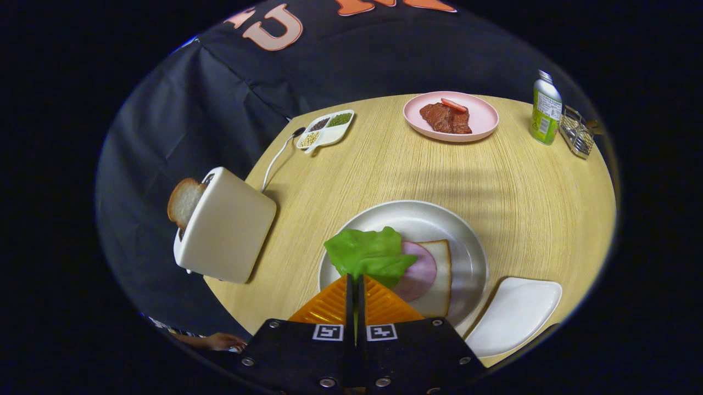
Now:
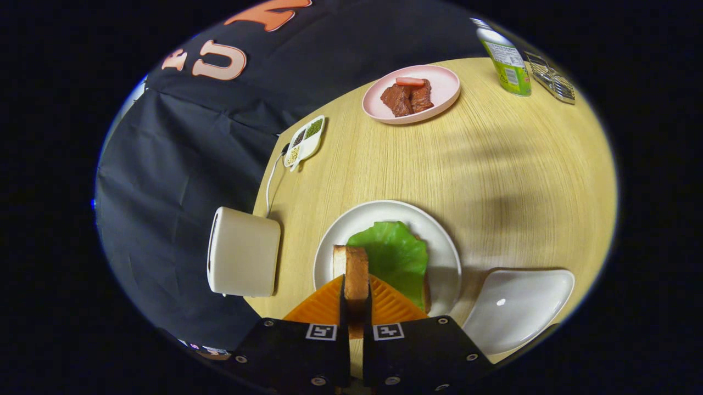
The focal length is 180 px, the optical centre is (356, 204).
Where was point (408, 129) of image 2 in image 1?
[444, 146]
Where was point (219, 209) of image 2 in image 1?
[217, 170]
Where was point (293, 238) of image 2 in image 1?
[289, 223]
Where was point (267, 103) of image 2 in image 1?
[289, 85]
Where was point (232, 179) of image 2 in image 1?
[225, 150]
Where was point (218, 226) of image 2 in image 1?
[211, 188]
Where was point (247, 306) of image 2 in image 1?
[205, 287]
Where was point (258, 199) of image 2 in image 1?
[252, 173]
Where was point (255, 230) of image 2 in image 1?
[248, 204]
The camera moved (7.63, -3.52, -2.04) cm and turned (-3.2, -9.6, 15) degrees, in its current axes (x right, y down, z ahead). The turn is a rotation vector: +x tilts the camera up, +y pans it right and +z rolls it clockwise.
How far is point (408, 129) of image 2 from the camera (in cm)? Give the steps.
Match in image 1: (444, 146)
Lens distortion: too large to triangulate
Depth ~ 26.6 cm
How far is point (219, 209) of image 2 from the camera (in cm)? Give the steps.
Match in image 1: (217, 170)
Lens distortion: too large to triangulate
Depth ~ 29.1 cm
